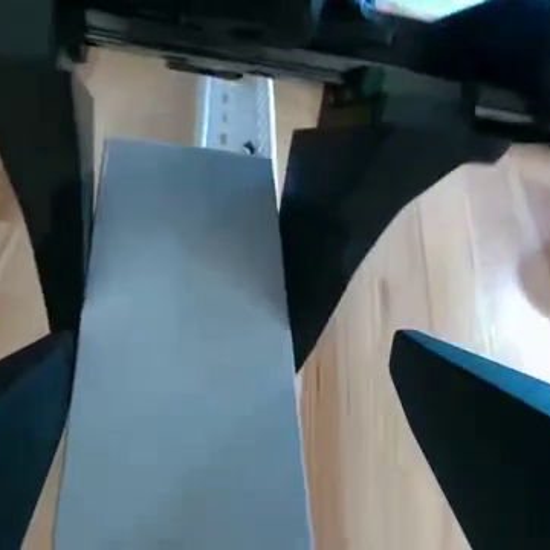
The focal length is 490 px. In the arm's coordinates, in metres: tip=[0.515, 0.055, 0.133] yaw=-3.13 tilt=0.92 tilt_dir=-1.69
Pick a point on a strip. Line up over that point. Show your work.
Strip: at (184, 275)
Going straight down, the gripper lands at: (253, 355)
Offset right in the image ≈ -0.017 m
Offset up in the image ≈ 0.016 m
Image right, in the arm's axes = (cos(yaw), sin(yaw)) = (cos(-3.13), sin(-3.13)) = (-1.000, -0.012)
Image up, in the arm's axes = (-sin(yaw), cos(yaw)) = (0.012, -1.000)
Move = offset right × image right + offset up × image up = -0.017 × (-1.000, -0.012) + 0.016 × (0.012, -1.000) = (0.017, -0.016) m
Goal = tip + move = (0.515, 0.055) + (0.017, -0.016) = (0.532, 0.039) m
Distance to move = √(0.017² + (-0.016)²) = 0.023 m
Lined up already (within 0.02 m)? 0.023 ≥ 0.02, so no
